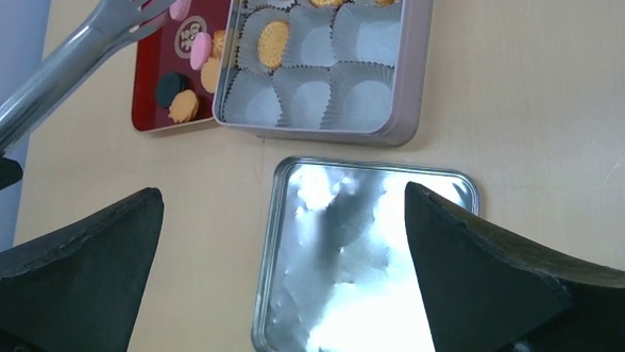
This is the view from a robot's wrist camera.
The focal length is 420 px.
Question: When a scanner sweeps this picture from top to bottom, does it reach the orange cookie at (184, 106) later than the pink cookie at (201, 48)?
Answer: Yes

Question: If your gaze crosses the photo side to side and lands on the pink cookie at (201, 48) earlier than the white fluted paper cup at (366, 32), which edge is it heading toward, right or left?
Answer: Right

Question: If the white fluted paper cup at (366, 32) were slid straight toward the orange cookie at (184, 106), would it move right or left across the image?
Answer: Left

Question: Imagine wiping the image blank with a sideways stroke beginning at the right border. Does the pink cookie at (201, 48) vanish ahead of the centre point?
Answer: No

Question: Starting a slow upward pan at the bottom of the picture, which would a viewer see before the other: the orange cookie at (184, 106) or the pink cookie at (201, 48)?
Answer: The orange cookie

